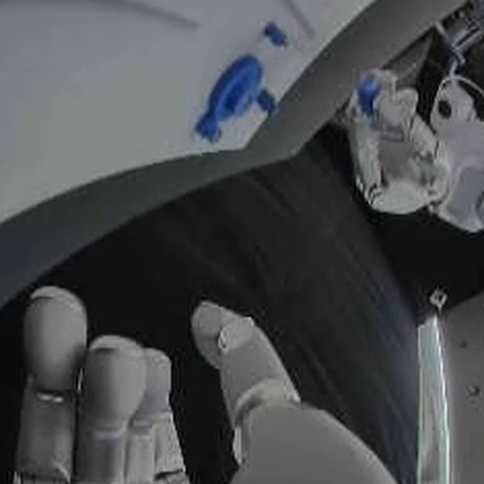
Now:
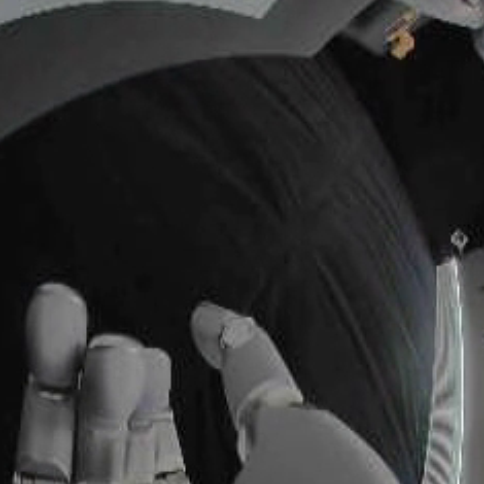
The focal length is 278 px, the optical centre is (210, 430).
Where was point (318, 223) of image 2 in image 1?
[302, 307]
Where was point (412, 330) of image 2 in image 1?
[396, 397]
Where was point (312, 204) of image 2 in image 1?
[296, 289]
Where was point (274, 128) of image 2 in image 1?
[260, 216]
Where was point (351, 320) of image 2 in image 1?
[335, 398]
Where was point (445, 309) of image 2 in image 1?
[428, 370]
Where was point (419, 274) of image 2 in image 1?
[401, 340]
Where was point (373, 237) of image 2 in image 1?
[355, 312]
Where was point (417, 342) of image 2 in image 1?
[401, 408]
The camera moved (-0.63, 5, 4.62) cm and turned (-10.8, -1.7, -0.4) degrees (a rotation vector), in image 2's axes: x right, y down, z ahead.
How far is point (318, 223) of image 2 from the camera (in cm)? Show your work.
Same point in image 1: (302, 307)
Lens distortion: too large to triangulate
Depth: about 99.7 cm
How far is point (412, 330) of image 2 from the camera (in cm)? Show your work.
Same point in image 1: (396, 397)
Lens distortion: too large to triangulate
Depth: about 149.9 cm
